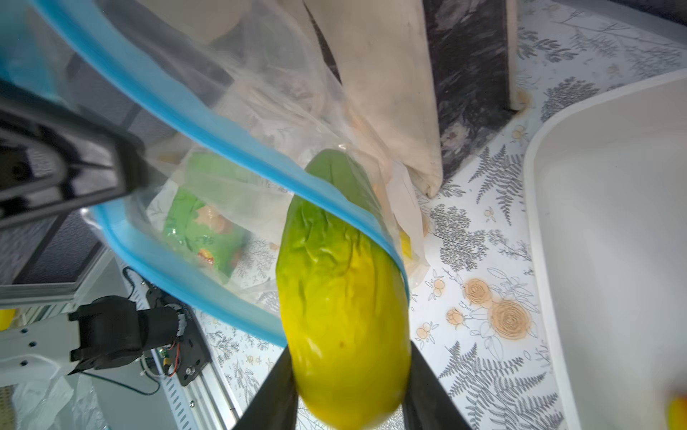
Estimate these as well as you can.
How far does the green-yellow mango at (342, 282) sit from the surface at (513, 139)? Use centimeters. ~33.1 cm.
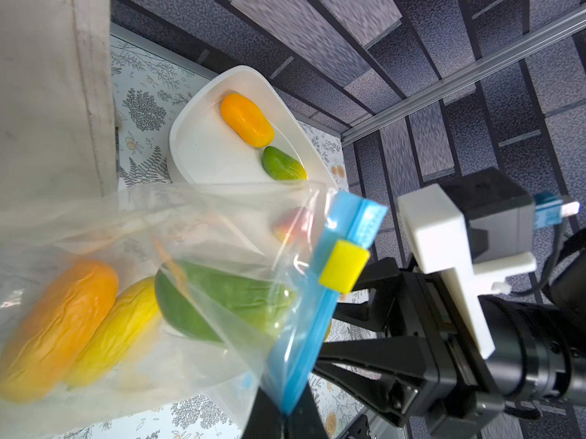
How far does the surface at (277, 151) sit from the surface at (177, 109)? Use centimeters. ~19.8 cm.
